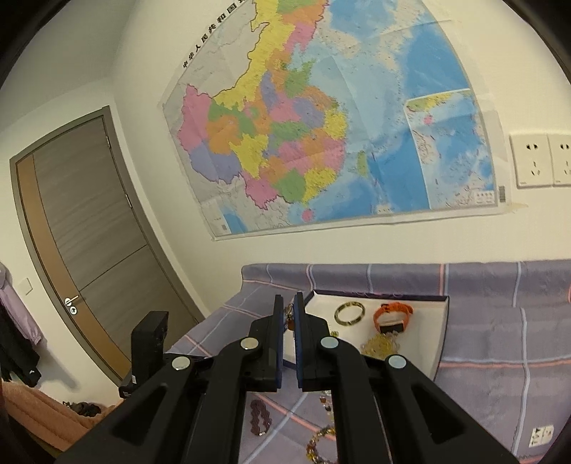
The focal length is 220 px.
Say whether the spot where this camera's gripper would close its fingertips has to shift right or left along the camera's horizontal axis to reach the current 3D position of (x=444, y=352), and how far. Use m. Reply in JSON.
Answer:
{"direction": "right", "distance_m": 0.234}

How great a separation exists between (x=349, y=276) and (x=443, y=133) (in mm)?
365

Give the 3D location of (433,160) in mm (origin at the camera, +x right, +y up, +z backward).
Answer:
(241, 142, -279)

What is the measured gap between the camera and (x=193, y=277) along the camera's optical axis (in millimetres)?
1378

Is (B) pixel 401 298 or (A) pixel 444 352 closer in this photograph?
(A) pixel 444 352

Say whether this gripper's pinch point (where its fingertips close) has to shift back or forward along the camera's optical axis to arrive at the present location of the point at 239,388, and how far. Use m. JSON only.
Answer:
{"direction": "back", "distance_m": 0.074}

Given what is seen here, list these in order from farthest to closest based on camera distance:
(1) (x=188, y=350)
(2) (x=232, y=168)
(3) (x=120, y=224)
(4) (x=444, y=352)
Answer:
1. (3) (x=120, y=224)
2. (2) (x=232, y=168)
3. (1) (x=188, y=350)
4. (4) (x=444, y=352)

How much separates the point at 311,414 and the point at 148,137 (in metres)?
1.260

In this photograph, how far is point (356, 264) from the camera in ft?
1.607

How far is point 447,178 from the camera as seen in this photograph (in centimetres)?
27.7

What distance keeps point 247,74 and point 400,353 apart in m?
0.642

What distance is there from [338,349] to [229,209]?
27.11 inches

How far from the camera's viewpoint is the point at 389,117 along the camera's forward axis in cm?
28.8

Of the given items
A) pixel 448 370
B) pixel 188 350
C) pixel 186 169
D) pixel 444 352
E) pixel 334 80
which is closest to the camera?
pixel 448 370

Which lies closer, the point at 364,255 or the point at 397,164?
the point at 397,164

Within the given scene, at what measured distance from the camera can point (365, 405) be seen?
46 mm

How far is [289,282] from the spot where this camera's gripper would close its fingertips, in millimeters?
510

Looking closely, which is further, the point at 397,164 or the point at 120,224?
the point at 120,224

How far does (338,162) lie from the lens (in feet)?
1.293

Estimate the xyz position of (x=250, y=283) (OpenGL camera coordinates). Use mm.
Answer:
(-123, -124, -725)

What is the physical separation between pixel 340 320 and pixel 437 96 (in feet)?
1.447

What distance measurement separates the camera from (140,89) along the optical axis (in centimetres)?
70.5

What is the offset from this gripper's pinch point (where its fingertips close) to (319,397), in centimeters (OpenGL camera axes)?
(4.9, -19.2, -14.3)

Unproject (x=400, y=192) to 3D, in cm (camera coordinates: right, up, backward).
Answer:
(20.5, 9.9, -34.7)

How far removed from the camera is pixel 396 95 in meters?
0.259

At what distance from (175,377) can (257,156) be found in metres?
0.531

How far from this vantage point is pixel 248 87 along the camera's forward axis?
0.411m
